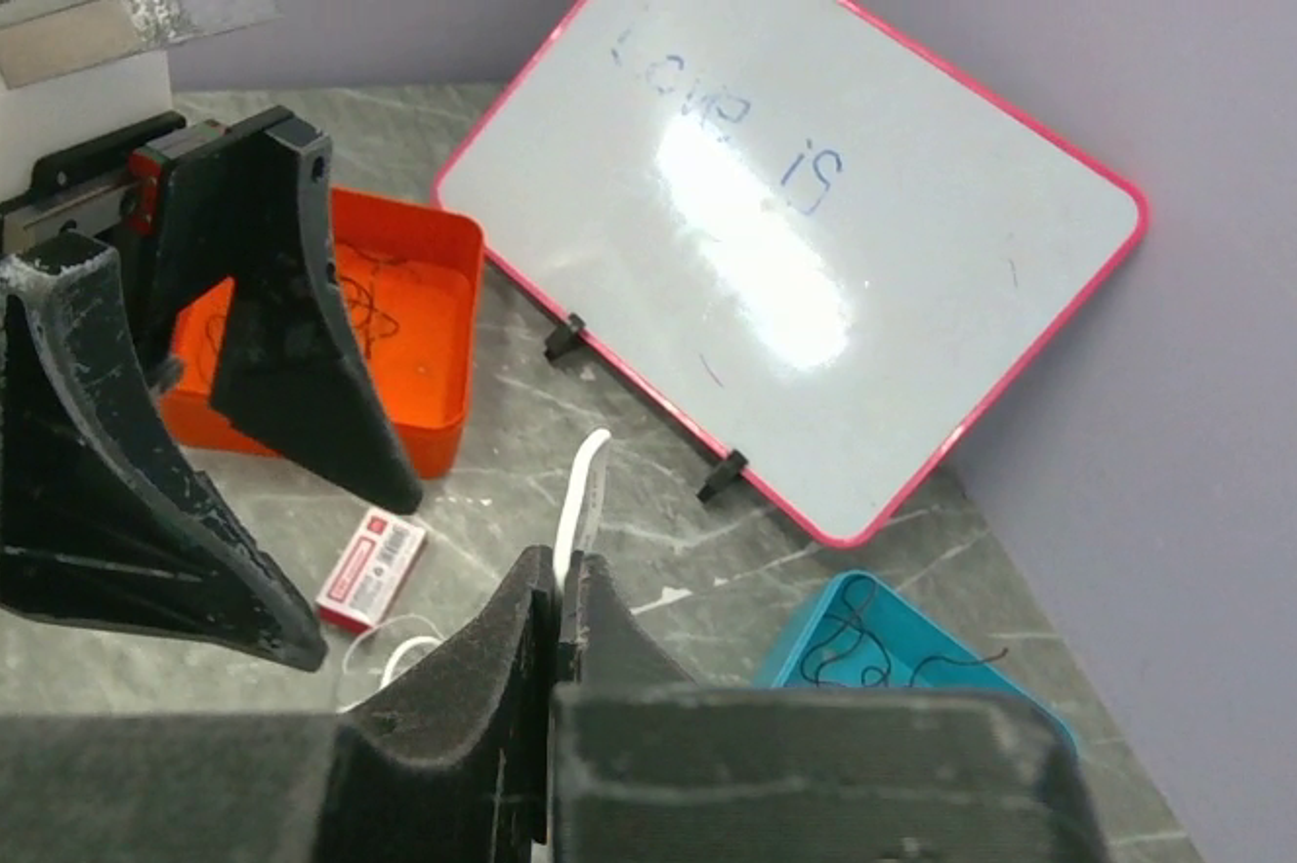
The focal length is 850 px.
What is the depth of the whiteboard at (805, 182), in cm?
57.8
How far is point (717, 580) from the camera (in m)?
0.57
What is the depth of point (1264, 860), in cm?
54.4
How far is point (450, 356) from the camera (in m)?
0.60
